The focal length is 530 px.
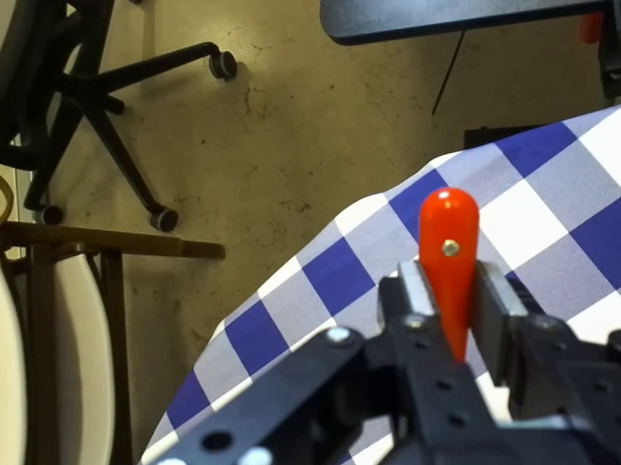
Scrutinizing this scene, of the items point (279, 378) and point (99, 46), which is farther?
point (99, 46)

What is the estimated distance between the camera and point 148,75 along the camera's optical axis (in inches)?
54.58

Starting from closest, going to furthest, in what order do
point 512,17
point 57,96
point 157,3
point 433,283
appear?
point 433,283 → point 512,17 → point 57,96 → point 157,3

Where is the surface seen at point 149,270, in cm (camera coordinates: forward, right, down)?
(145.6, -42.7, 10.1)

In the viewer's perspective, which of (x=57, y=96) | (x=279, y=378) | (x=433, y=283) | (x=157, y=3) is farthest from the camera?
(x=157, y=3)

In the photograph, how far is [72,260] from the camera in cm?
93.3

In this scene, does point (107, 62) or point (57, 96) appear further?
point (107, 62)

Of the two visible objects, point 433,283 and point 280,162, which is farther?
point 280,162

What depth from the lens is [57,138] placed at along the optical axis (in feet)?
4.66

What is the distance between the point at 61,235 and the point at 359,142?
0.65m

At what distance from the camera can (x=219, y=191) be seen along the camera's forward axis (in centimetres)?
138.4

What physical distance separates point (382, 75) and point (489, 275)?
1.14 meters

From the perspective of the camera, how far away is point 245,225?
1340 millimetres

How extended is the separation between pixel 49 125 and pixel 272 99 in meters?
0.59

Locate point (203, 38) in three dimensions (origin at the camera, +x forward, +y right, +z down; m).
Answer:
(1.460, -0.286, -0.521)

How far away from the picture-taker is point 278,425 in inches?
3.57

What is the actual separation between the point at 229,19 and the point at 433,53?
571 millimetres

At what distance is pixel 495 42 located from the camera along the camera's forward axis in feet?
3.68

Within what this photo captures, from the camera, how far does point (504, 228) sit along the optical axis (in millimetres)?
342

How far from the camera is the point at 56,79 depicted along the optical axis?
116.6cm

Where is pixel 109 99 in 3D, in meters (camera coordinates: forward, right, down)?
(1.496, -0.545, -0.362)

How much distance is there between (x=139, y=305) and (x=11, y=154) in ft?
1.71

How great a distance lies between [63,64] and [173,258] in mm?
521
